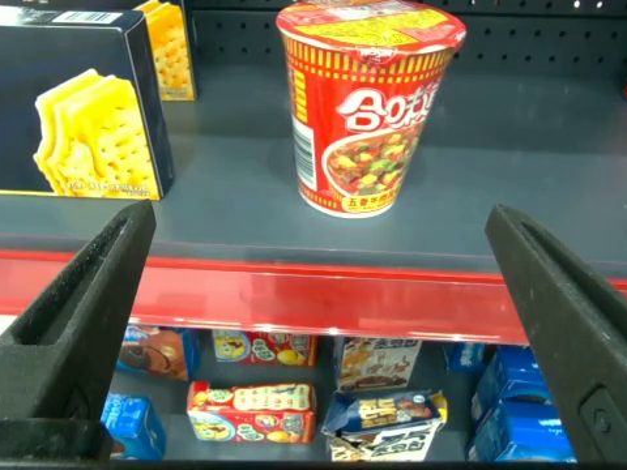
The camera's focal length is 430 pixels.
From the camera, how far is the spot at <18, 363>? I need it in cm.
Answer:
The camera is 6.9 cm from the spot at <18, 363>.
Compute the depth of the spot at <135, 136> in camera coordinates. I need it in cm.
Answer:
It's 23.2 cm away.
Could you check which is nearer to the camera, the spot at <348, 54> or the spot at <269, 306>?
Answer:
It looks like the spot at <348, 54> is nearer.
